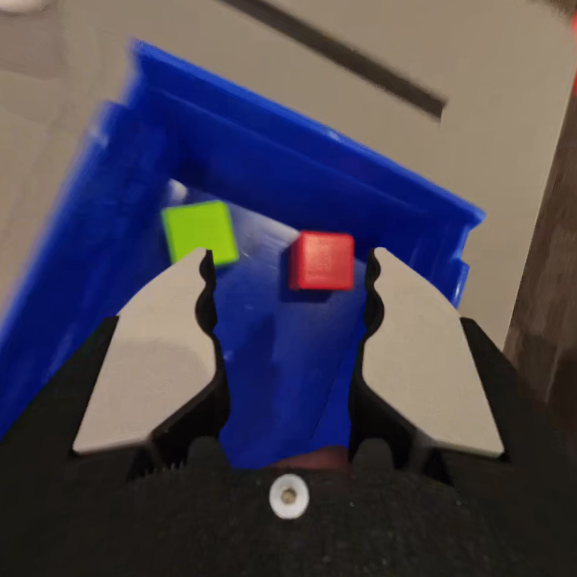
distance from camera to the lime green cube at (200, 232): 21.4 cm.
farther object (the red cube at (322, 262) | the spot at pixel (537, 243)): The spot at pixel (537, 243).
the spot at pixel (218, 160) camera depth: 23.3 cm.
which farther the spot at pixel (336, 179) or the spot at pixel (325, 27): The spot at pixel (325, 27).
